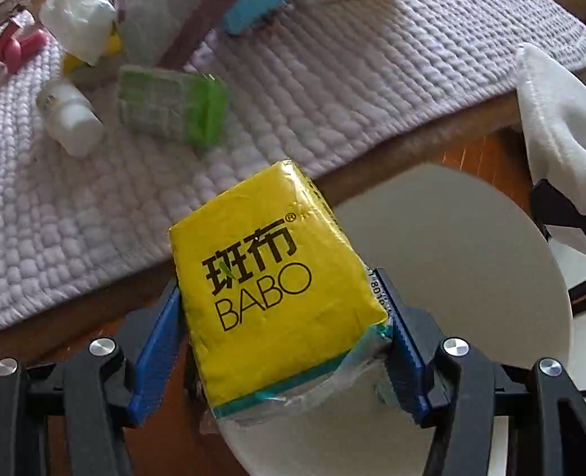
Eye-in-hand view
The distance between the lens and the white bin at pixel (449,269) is 27.3 centimetres.
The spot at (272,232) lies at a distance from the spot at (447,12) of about 23.7 centimetres.
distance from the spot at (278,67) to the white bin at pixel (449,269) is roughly 21.0 centimetres
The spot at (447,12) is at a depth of 21.1 centimetres.
